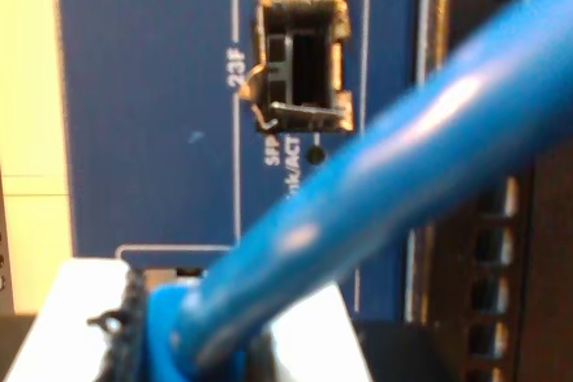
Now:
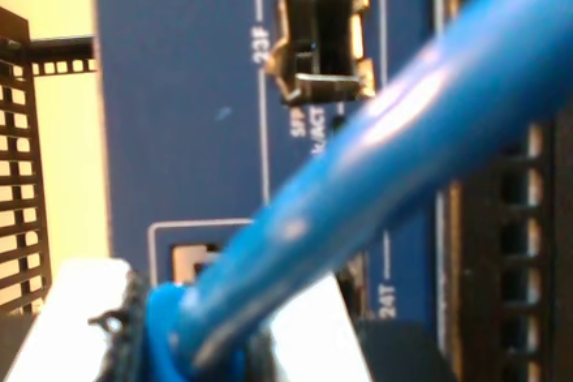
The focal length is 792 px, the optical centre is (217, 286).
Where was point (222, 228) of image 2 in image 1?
[192, 254]
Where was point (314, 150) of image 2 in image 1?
[288, 180]
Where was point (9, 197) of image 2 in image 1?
out of view
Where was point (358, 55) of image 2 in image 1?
[338, 86]
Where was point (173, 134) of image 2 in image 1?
[143, 157]
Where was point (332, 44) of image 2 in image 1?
[308, 75]
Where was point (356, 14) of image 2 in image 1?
[337, 43]
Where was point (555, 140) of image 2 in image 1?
[532, 198]
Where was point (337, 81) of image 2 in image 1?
[315, 112]
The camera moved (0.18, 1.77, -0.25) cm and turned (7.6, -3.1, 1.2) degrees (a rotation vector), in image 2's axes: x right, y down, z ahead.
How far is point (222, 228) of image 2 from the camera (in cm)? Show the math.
Match in image 1: (192, 254)
Lens distortion: small
With the camera's turn undone = (192, 254) rotated by (-7.6, 3.1, -1.2) degrees = (235, 359)
Parallax in y = 359 - 228 = 131 px
Pixels from centre = 359 - 286 = 73 px
Depth = (focal length × move down - pixels from centre × move ahead) / parallax = (792 × 1.77 - 73 × (-0.25)) / 131 = (1401.84 - (-18.25)) / 131 = 1420.09 / 131 = 10.8 cm
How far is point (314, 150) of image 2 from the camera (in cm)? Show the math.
Match in image 1: (288, 180)
Lens distortion: small
With the camera's turn undone = (288, 180) rotated by (-7.6, 3.1, -1.2) degrees = (330, 283)
Parallax in y = 283 - 150 = 133 px
Pixels from centre = 283 - 286 = -3 px
Depth = (focal length × move down - pixels from centre × move ahead) / parallax = (792 × 1.77 - (-3) × (-0.25)) / 133 = (1401.84 - 0.75) / 133 = 1401.09 / 133 = 10.5 cm
